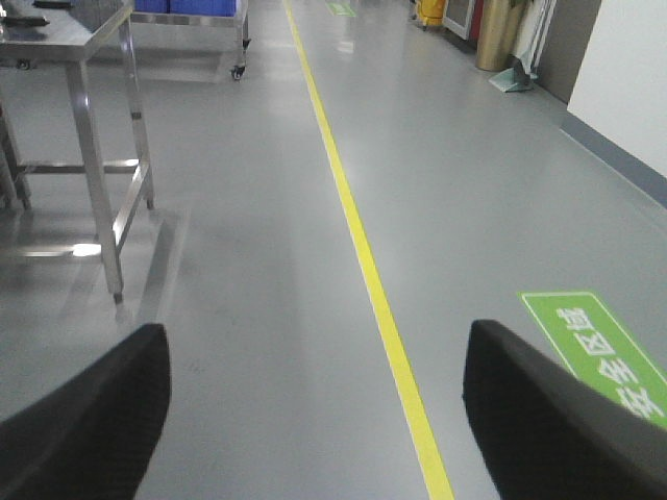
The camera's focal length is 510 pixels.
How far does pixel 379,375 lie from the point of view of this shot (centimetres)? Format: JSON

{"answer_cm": 141.6}

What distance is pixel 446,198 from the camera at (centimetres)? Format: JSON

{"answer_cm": 231.4}

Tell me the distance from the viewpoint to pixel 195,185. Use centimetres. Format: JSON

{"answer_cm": 226.0}

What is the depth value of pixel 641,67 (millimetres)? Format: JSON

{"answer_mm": 2515}

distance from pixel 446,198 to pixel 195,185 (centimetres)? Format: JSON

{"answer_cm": 111.9}

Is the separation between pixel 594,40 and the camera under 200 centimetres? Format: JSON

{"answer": false}

